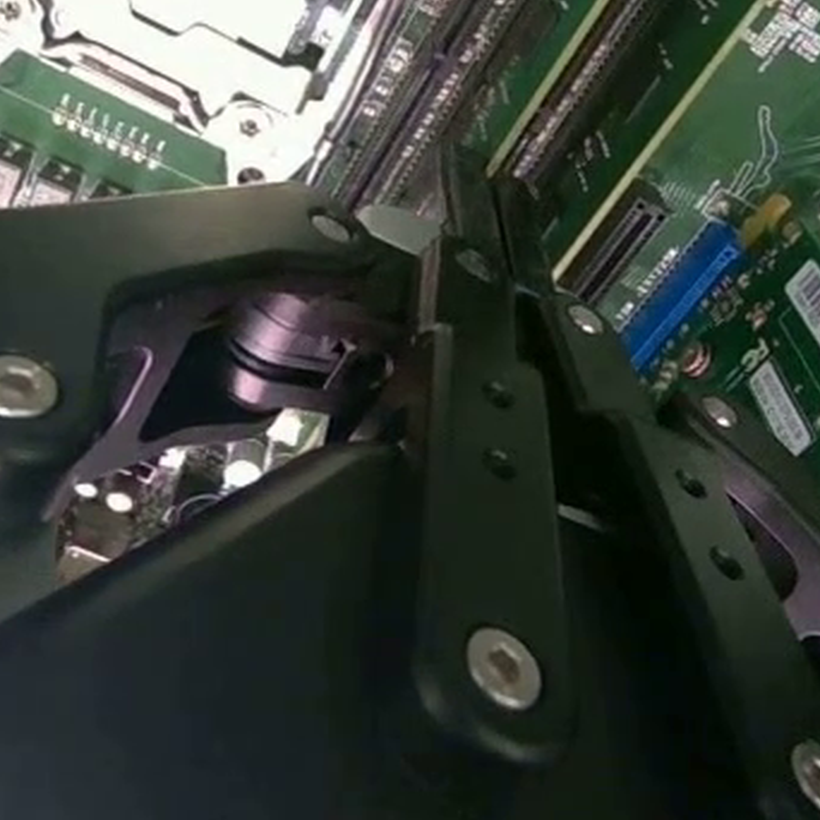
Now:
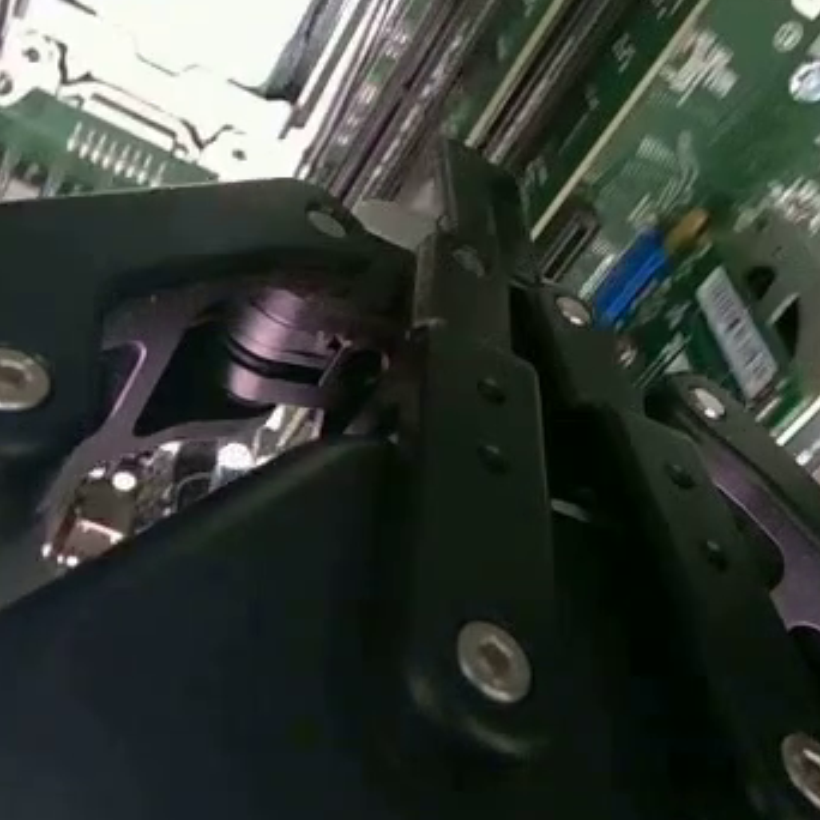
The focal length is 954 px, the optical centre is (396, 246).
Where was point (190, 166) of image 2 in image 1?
[194, 141]
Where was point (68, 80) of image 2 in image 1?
[53, 40]
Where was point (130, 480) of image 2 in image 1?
[125, 501]
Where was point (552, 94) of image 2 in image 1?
[611, 61]
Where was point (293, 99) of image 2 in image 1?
[313, 64]
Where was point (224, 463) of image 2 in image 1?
[230, 482]
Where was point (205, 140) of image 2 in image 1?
[211, 111]
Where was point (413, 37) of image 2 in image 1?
out of view
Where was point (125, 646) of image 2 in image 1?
on the gripper
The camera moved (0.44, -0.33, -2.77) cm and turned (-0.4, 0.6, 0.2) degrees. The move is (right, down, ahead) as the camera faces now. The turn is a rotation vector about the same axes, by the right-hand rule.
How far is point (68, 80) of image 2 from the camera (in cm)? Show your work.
Match in image 1: (53, 40)
Lens distortion: small
Corrected for the turn = (53, 40) rotated by (0.4, -0.6, -0.2) degrees = (40, 33)
Shift in y = 33 - 80 = -47 px
Pixels from centre = 33 - 246 = -213 px
Depth = (focal length * move down - pixels from centre * move ahead) / shift = (954 * (-0.33) - (-213) * (-2.77)) / (-47) = (-314.82 - 590.01) / (-47) = -904.83 / (-47) = 19.3 cm
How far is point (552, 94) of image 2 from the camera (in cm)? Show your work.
Match in image 1: (611, 61)
Lens distortion: small
Corrected for the turn = (611, 61) rotated by (0.4, -0.6, -0.2) degrees = (600, 54)
Shift in x = 600 - 552 = 48 px
Pixels from centre = 600 - 396 = 204 px
Depth = (focal length * move right - pixels from centre * move ahead) / shift = (954 * 0.44 - 204 * (-2.77)) / 48 = (419.76 - (-565.08)) / 48 = 984.84 / 48 = 20.5 cm
